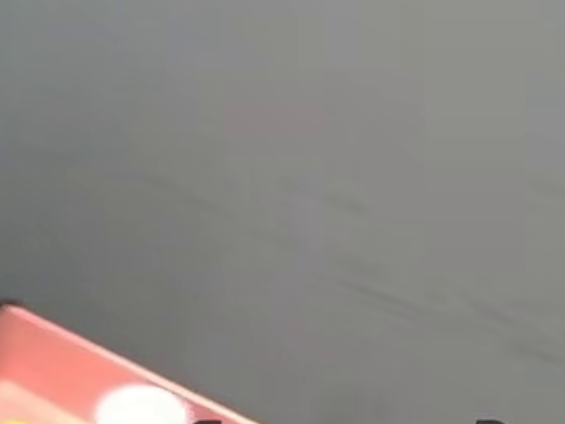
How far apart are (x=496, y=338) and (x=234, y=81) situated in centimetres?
26.6

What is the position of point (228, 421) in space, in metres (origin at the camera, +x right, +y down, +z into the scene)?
(-0.029, 0.115, 0.336)

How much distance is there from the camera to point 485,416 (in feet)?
1.463

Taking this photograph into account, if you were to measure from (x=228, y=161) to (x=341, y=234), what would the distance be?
105 mm

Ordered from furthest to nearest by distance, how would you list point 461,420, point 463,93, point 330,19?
point 461,420 > point 330,19 > point 463,93

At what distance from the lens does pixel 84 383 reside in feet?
1.224

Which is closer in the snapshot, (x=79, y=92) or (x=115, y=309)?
(x=79, y=92)

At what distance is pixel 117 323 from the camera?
570 mm

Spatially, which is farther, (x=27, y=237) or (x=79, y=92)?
(x=27, y=237)

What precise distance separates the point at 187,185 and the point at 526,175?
25.8cm

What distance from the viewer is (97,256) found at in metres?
0.560

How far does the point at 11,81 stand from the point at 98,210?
133 mm

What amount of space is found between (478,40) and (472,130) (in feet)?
0.185

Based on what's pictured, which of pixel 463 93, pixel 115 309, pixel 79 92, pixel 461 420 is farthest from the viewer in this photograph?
pixel 115 309

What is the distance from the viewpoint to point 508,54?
1.257ft

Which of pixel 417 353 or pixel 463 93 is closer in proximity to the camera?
pixel 463 93

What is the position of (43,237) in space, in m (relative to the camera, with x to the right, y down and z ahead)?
(-0.218, 0.024, 0.581)

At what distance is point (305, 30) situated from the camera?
0.435 metres

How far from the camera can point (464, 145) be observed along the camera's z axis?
0.407 meters

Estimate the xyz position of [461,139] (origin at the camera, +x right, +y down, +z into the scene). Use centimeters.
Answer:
(11.9, -4.8, 40.8)

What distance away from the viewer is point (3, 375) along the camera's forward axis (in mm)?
399

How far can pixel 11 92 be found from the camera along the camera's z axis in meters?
0.555

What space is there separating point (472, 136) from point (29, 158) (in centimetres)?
38.3
